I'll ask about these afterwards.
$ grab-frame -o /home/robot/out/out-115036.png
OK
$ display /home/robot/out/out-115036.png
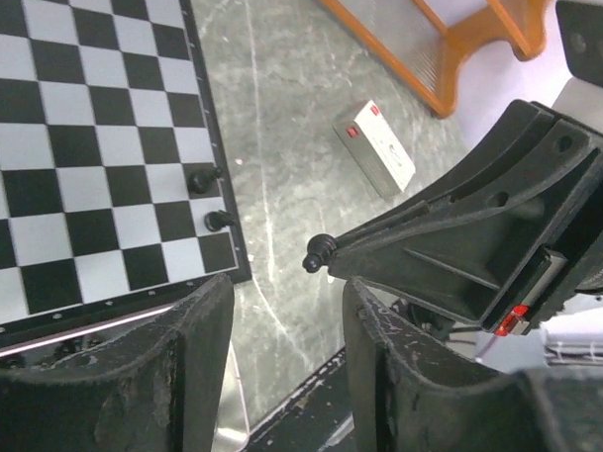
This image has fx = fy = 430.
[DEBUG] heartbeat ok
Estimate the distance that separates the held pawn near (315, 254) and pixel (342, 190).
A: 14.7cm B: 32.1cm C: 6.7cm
B
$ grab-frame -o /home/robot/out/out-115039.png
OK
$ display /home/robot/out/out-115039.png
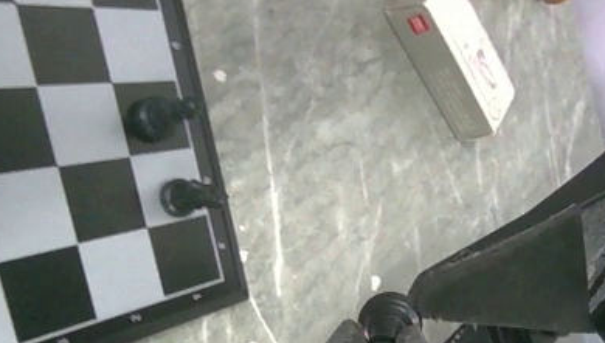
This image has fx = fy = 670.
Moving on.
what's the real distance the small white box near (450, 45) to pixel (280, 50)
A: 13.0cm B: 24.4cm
A
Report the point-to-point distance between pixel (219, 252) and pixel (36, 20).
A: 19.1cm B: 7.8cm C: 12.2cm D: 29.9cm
C
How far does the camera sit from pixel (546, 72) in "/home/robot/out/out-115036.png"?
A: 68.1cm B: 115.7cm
A
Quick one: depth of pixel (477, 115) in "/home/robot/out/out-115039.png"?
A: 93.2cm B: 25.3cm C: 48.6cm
C
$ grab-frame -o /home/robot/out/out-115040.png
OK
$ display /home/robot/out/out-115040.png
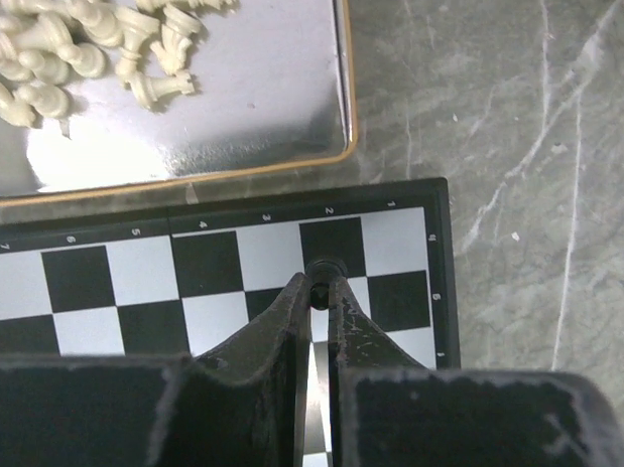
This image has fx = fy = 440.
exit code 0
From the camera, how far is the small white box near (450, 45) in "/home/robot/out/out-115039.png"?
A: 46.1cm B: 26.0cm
A
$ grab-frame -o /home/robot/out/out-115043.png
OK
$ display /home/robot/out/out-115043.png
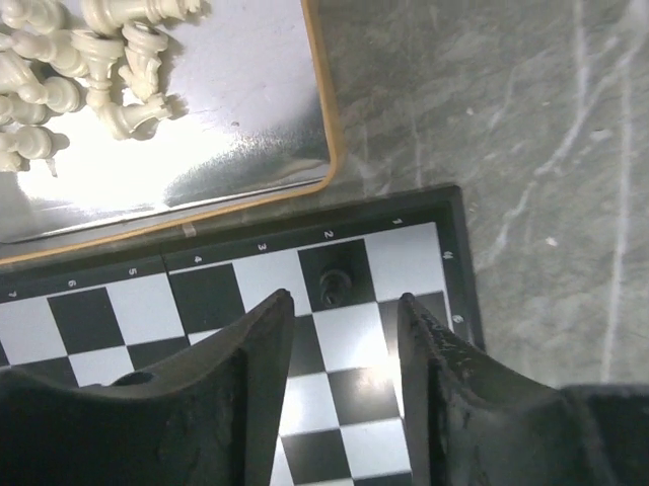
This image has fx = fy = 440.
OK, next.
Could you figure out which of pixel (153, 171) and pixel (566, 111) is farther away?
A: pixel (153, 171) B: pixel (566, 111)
A
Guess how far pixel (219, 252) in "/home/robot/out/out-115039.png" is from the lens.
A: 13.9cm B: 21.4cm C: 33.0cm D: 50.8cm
C
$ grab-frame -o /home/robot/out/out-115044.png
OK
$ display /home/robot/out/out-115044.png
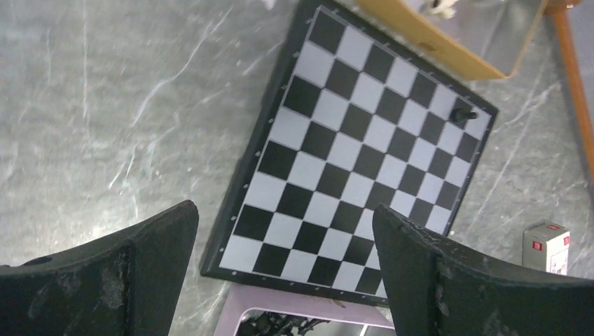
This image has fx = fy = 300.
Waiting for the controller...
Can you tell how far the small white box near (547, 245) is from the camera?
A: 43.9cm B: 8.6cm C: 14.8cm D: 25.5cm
A
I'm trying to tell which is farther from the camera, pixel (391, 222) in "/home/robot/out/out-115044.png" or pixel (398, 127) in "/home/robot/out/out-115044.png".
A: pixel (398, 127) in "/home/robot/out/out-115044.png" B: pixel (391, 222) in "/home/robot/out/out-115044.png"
A
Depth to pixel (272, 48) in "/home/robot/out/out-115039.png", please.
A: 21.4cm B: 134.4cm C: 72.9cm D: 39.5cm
D
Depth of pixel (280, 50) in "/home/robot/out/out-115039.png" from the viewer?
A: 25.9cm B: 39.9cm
B
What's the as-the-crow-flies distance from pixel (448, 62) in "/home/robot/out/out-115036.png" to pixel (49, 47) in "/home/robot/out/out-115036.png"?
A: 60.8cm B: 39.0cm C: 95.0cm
A
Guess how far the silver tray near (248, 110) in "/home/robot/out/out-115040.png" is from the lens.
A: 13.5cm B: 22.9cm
B
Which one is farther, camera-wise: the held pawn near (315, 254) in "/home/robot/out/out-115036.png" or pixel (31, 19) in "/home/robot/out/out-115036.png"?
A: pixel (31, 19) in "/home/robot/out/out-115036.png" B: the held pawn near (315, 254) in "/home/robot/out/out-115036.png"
A
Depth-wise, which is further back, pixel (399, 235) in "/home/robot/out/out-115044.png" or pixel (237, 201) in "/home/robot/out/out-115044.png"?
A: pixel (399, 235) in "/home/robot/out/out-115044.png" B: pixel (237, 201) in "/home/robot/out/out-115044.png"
B
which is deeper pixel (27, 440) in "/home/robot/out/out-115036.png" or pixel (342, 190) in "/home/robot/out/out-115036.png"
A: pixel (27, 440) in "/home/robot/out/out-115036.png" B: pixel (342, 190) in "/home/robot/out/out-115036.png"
B
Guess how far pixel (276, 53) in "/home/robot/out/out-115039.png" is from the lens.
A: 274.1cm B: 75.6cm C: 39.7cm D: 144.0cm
C
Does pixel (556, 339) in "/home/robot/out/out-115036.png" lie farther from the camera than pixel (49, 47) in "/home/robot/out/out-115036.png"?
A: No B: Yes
B
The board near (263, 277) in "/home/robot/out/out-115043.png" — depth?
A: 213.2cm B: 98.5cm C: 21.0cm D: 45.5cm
C
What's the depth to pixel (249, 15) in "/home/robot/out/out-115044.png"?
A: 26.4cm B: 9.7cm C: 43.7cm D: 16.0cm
A
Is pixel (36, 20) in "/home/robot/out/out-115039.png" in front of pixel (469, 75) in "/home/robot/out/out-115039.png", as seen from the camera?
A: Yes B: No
A
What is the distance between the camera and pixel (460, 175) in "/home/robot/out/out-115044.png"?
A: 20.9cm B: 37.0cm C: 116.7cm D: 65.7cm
B
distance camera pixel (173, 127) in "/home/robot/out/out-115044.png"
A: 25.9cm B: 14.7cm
A
